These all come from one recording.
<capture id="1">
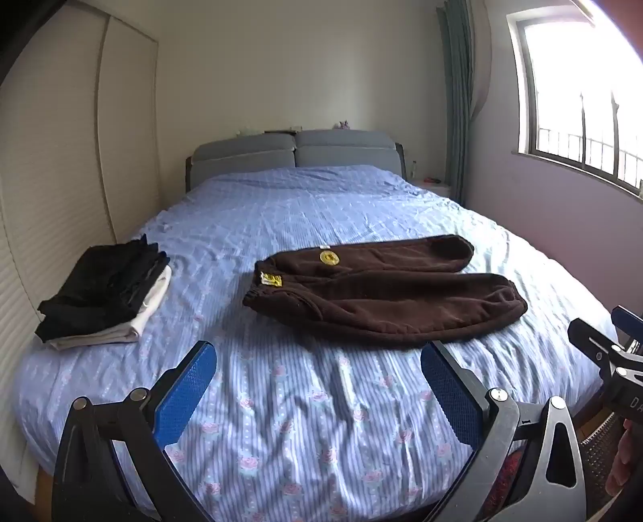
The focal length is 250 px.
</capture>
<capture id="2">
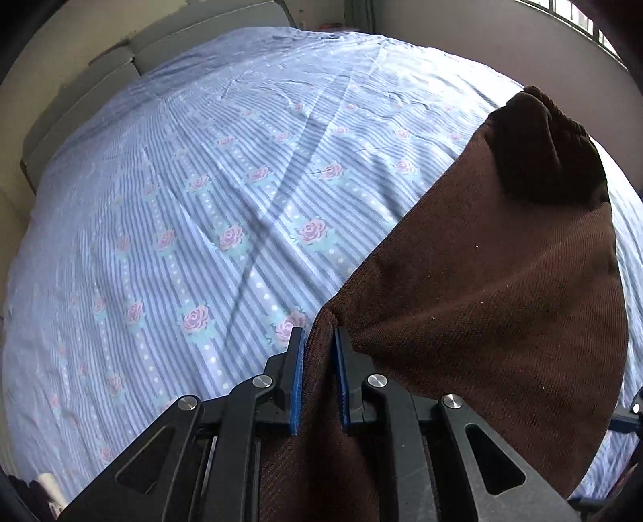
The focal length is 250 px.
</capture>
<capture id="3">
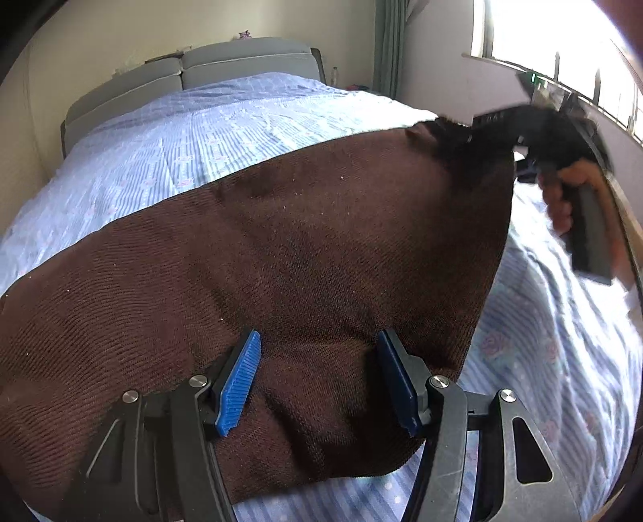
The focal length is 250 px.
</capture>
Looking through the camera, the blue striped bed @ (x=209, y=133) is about 15.3 in away.
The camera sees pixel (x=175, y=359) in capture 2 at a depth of 5.5 in.
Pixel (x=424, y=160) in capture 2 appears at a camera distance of 7.7 in.
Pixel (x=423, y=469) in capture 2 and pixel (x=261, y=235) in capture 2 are 6.6 in apart.
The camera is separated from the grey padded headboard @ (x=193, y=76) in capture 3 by 39.6 in.
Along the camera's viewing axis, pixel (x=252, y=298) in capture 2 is 6.0 in out.
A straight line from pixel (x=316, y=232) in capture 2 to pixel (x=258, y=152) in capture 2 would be 4.9 in long.
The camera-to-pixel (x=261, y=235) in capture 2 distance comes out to 6.9 in.
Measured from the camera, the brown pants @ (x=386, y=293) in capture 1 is 17.9 in away.
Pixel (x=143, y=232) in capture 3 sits 5.8 in from the camera.
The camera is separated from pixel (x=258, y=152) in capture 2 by 8.9 in.
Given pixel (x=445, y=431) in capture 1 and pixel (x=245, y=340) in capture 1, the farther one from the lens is pixel (x=245, y=340) in capture 1.
